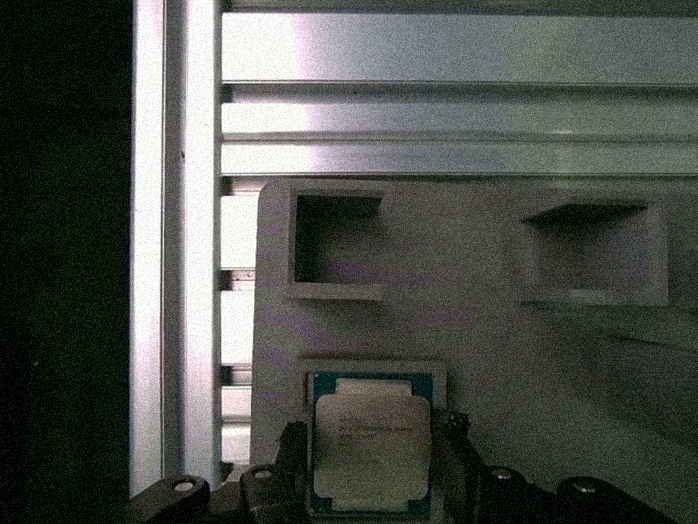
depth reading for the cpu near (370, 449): 158 millimeters
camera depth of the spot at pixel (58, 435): 986 millimeters
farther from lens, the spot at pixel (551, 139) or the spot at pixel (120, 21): the spot at pixel (120, 21)
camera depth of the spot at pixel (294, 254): 139 millimeters
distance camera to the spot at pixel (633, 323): 181 millimeters
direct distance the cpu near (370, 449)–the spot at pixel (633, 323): 121 millimeters
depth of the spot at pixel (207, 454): 180 millimeters
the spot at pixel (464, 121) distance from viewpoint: 190 millimeters
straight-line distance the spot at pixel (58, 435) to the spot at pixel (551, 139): 1188 millimeters
